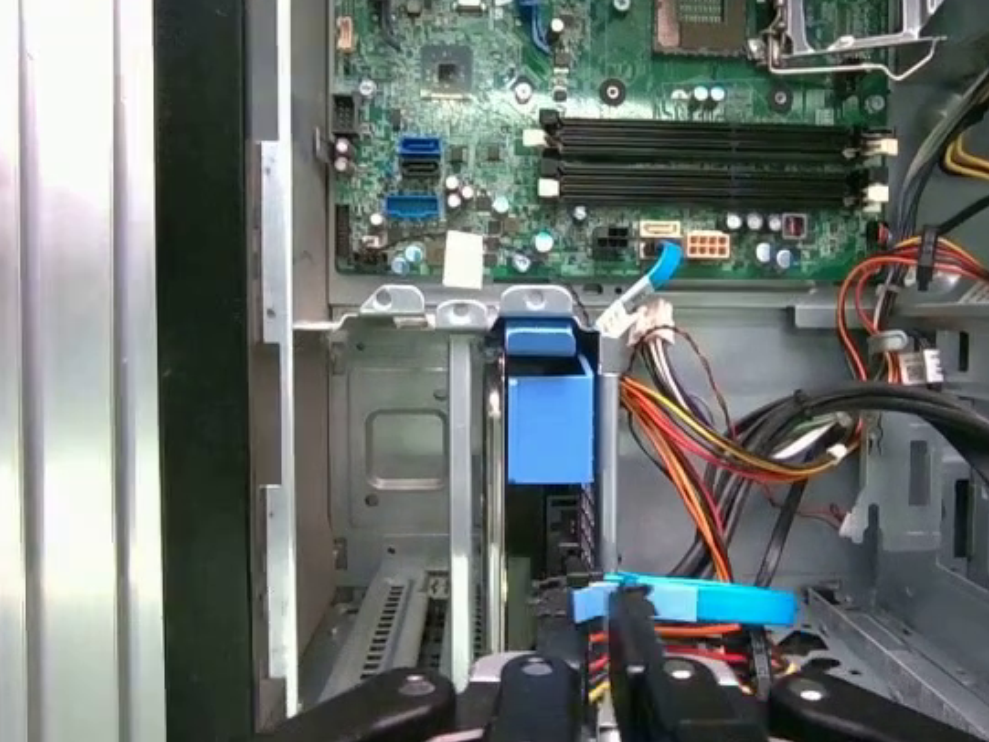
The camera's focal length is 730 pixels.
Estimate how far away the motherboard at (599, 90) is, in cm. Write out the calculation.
Actual size ≈ 24.4 cm
Edge pixels: (333, 90), (887, 90)
Apparent size = 887 - 333 = 554 px
Distance from the camera = focal length · actual size / apparent size = 730 · 24.4 / 554 = 32.2 cm
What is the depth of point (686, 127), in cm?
31.3
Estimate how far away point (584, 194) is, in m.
0.310
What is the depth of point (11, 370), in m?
0.318
